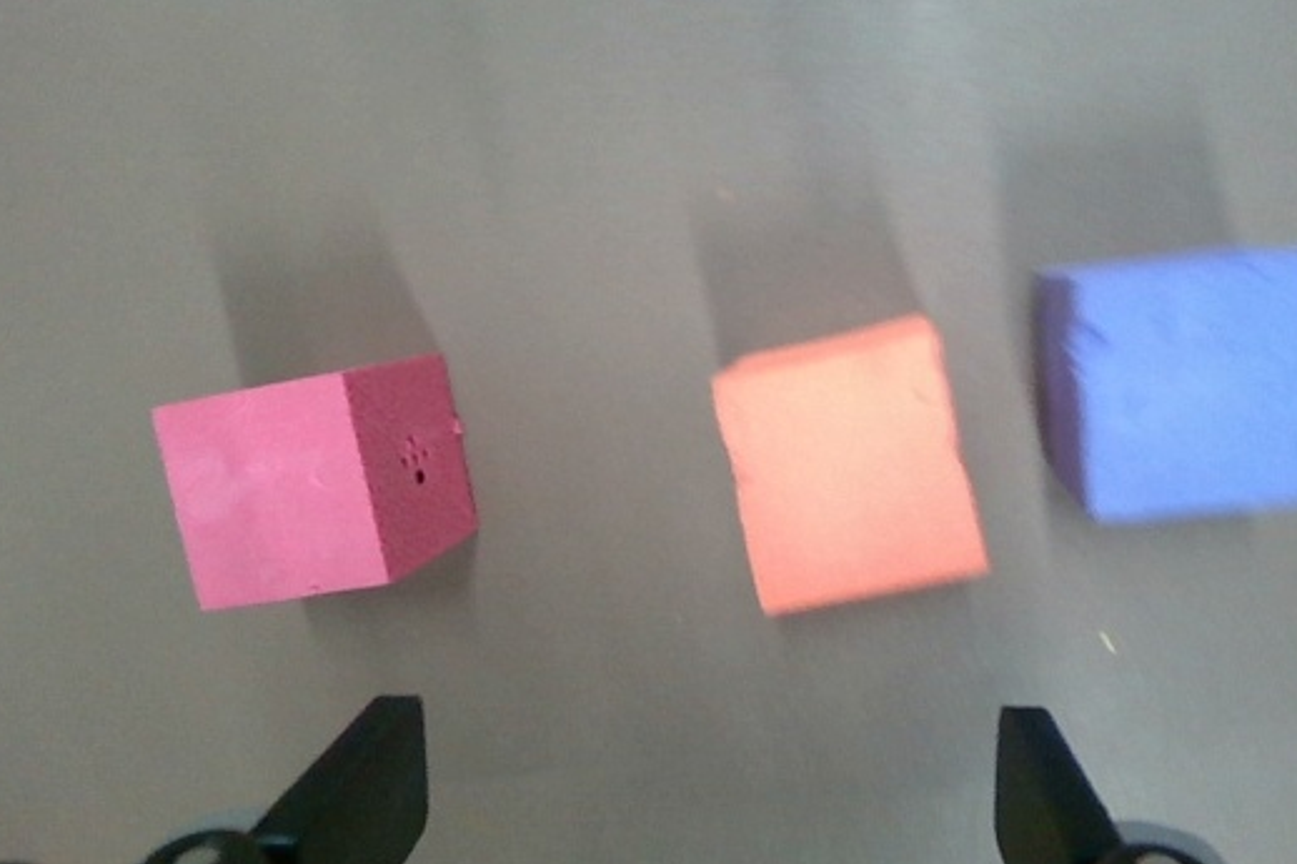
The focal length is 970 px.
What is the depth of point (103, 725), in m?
0.35
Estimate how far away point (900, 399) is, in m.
0.24
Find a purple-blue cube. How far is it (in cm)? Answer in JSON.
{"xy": [1185, 364], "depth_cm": 23.5}
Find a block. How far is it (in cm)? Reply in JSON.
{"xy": [319, 484], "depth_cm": 26.4}
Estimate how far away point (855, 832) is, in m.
0.32
